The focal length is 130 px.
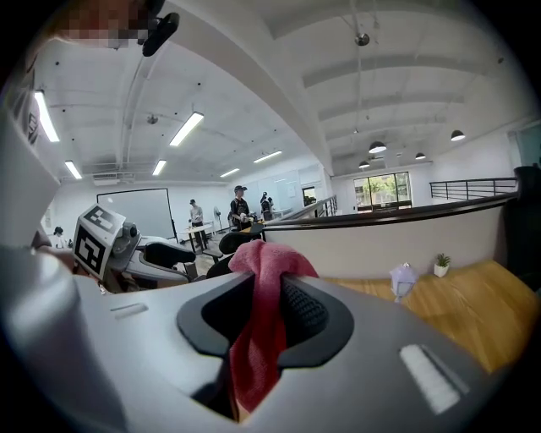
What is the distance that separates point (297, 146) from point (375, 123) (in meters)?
3.27

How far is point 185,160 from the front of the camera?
4.77 metres

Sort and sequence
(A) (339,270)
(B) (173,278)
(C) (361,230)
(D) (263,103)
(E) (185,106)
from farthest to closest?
(D) (263,103) → (E) (185,106) → (A) (339,270) → (C) (361,230) → (B) (173,278)

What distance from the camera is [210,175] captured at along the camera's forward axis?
6168mm

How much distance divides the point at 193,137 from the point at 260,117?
2.27 m

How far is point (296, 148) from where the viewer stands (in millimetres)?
5123

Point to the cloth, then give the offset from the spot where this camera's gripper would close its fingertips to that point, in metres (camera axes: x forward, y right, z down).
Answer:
[263, 331], offset (-0.023, 0.002, 0.046)

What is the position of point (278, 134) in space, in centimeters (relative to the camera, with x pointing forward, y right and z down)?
(437.2, 33.5, -294.9)

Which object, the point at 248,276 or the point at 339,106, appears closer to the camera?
the point at 248,276

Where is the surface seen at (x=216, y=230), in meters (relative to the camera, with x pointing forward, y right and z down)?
(6.127, -2.665, 0.925)

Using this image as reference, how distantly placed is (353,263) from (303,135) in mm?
2113

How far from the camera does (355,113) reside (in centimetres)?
296.8

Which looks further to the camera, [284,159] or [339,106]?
[284,159]

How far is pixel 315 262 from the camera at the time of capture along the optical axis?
56.6 cm

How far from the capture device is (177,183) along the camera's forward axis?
4.93 meters

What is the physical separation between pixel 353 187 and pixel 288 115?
6.07 m

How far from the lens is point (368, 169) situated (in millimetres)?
5279

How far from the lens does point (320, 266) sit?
0.56m
